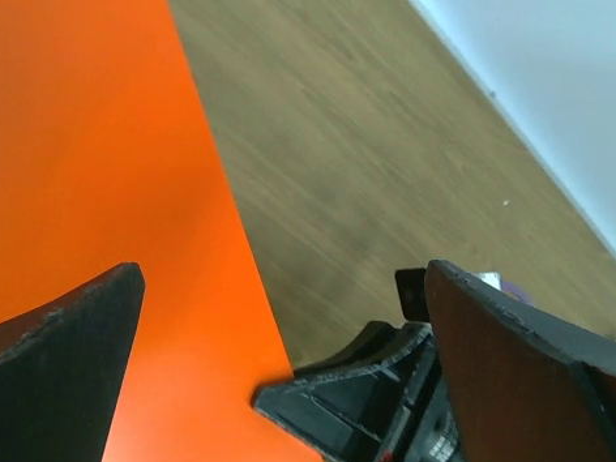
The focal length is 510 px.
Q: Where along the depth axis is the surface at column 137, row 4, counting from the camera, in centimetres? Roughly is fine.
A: 27 cm
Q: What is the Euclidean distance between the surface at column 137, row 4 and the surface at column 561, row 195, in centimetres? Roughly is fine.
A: 65 cm
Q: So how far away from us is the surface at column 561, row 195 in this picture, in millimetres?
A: 733 mm
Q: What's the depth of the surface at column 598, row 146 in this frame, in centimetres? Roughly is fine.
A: 66 cm
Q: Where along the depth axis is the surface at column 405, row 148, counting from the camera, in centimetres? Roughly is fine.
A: 55 cm
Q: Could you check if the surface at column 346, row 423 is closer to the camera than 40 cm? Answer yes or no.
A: yes
